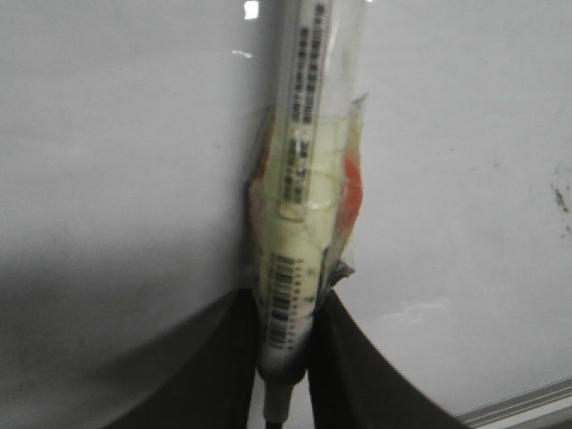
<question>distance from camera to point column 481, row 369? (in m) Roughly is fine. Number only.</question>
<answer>0.16</answer>
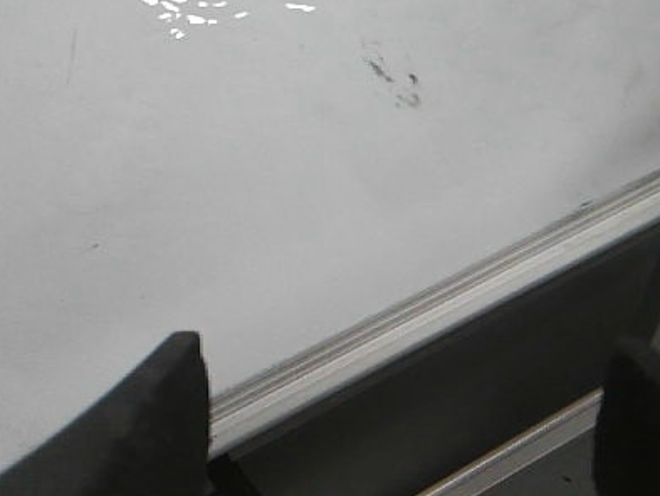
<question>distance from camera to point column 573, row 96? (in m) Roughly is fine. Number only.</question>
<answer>0.30</answer>
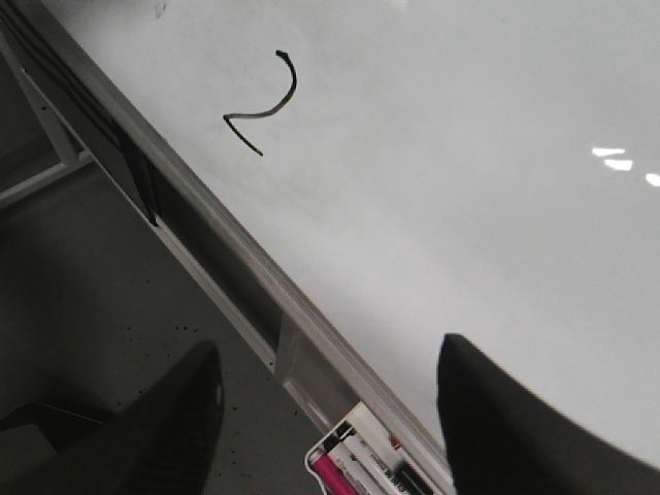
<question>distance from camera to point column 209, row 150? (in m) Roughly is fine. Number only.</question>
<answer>0.35</answer>
